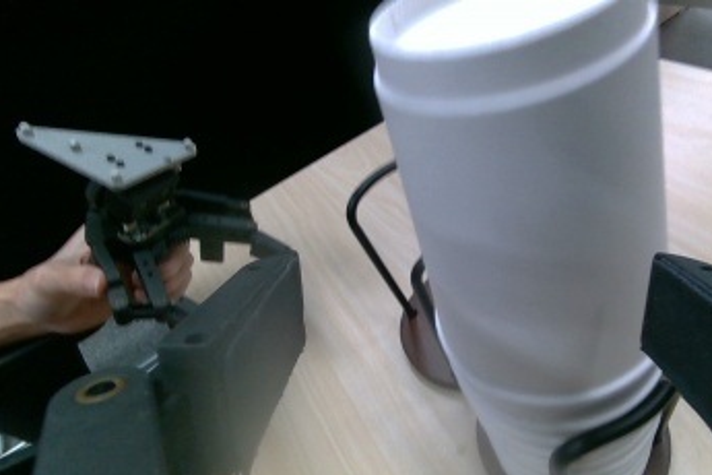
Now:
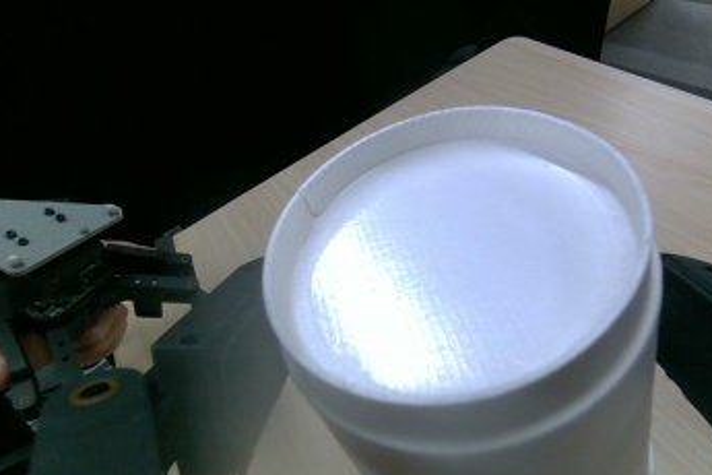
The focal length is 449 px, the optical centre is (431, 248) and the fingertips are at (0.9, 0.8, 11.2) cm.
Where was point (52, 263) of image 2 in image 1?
[142, 185]
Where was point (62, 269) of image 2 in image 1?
[149, 194]
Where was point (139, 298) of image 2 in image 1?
[205, 237]
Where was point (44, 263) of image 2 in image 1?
[137, 183]
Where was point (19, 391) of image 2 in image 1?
[116, 294]
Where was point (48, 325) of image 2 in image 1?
[135, 247]
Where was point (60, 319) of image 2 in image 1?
[145, 244]
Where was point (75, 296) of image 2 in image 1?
[155, 225]
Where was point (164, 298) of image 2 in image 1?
[227, 238]
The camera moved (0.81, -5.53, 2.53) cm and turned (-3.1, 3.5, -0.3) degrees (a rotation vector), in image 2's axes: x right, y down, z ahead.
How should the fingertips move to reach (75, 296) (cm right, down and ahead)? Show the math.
In image 1: (155, 225)
Lens distortion: small
Without the rotation = (155, 225) rotated by (3.1, -3.5, 0.3) degrees = (115, 198)
Disparity in y = 198 - 296 = -98 px
Pixels from centre = 198 - 248 = -50 px
Depth = (focal length × move down - pixels from centre × move ahead) / disparity = (449 × (-5.53) - (-50) × 2.53) / (-98) = (-2482.97 - (-126.5)) / (-98) = -2356.47 / (-98) = 24.0 cm
Right of the camera ≈ -19.2 cm
Down from the camera ≈ 2.6 cm
Offset = (right, down, depth) - fingertips = (-19.2, 2.6, 24.0) - (0.9, 0.8, 11.2) = (-20.1, 1.8, 12.8) cm
If I closed now, would that point be between the fingertips? no
